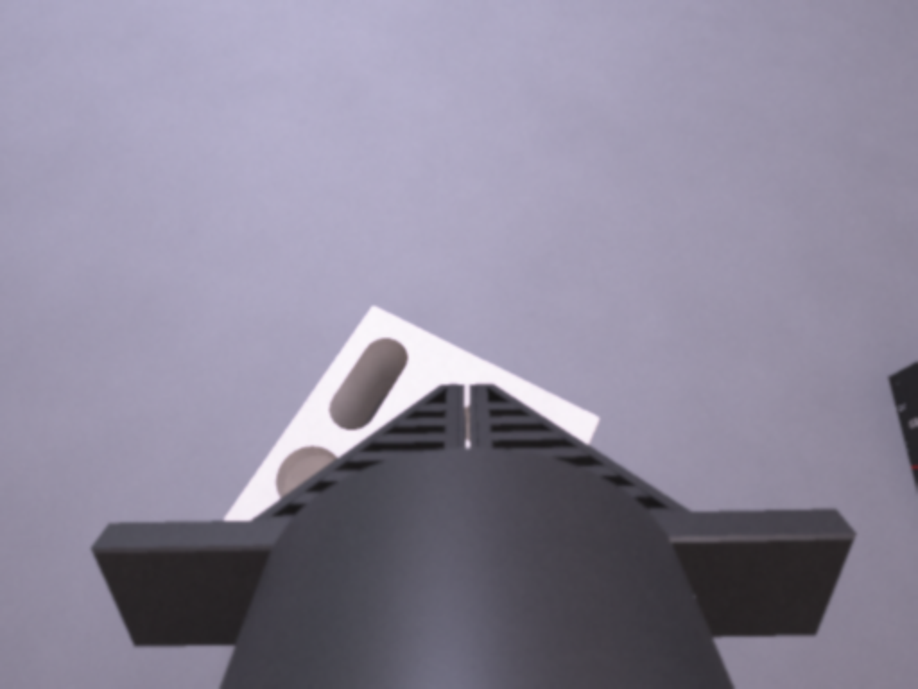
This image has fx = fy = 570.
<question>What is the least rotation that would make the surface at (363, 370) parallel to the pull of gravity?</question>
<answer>0 deg</answer>
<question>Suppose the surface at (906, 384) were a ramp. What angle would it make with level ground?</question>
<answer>90 deg</answer>
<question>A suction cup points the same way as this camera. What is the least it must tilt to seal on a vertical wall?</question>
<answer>63 deg</answer>
